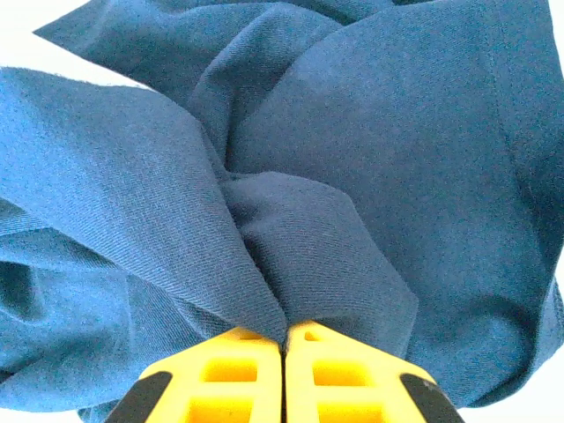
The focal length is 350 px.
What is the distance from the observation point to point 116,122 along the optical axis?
105 mm

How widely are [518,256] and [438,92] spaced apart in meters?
0.082

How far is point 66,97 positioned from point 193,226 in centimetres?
6.4

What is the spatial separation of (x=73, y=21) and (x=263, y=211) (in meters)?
0.155

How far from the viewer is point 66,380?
0.495 feet

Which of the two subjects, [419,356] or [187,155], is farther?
[419,356]

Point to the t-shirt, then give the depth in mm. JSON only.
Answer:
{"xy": [291, 239], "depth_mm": 98}

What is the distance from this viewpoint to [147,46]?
16.1cm

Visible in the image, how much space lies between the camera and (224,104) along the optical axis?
0.496ft

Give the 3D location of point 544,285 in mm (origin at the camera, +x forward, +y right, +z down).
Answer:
(150, 116, 32)

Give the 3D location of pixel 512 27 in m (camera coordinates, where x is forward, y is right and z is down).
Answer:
(0.142, 0.096, -0.076)

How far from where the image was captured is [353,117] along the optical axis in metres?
0.150

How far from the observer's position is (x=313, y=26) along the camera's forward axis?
15.2cm

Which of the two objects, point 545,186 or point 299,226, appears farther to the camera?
point 545,186

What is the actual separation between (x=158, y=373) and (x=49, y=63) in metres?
0.125

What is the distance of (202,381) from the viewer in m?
0.063

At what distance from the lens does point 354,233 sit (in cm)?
11.0
